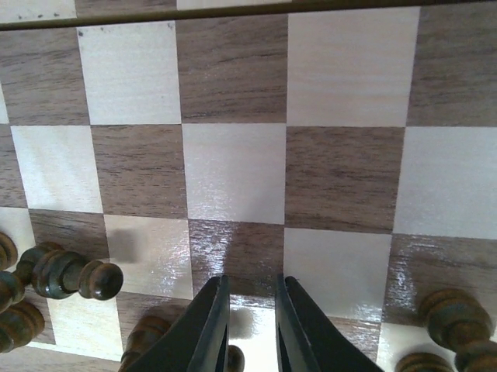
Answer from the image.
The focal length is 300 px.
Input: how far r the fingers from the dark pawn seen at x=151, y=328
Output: 4.1 centimeters
